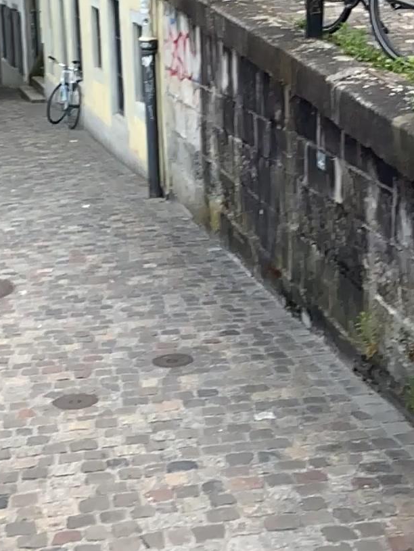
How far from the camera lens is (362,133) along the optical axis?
13.4 ft

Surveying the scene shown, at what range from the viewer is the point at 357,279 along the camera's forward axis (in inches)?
183

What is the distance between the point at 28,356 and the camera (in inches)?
198

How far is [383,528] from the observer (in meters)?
3.28

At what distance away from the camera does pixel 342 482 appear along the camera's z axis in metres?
3.60

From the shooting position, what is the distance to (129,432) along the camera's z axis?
410 cm
